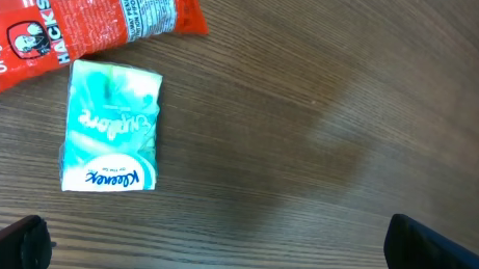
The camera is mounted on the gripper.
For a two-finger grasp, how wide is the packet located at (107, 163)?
49 millimeters
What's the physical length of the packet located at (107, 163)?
71 millimeters
